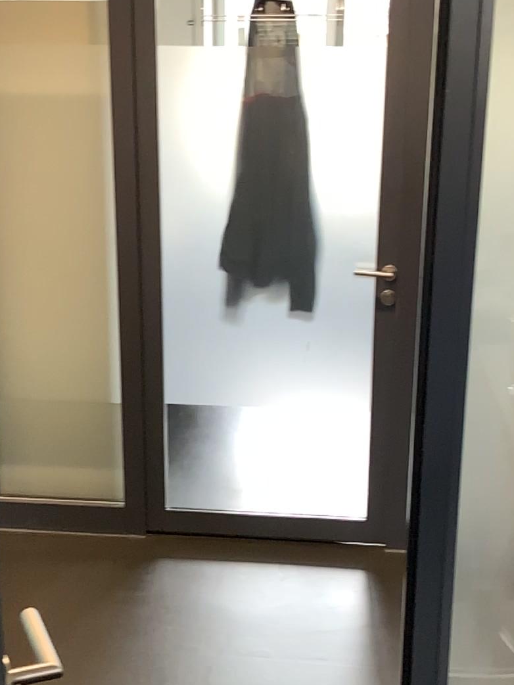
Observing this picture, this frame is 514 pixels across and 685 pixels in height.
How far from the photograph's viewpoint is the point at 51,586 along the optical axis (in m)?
3.53

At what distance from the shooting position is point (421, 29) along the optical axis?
341cm

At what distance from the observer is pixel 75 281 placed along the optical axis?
12.6ft

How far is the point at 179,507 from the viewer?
386 centimetres

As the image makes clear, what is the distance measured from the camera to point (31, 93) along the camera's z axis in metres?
3.69

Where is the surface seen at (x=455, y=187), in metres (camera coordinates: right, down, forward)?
(0.31, -0.24, 1.66)

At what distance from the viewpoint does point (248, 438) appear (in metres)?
3.80

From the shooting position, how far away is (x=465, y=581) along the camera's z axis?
186cm

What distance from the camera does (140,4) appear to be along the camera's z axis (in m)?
3.50

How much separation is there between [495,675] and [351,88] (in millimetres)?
2157

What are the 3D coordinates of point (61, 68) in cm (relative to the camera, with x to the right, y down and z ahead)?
(-67, -93, 364)

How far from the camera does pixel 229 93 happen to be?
3584 millimetres

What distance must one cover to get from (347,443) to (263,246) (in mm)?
767

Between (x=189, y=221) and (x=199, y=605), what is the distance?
1.31 metres

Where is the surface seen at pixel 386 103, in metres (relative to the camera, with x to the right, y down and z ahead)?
(0.42, -0.78, 3.47)
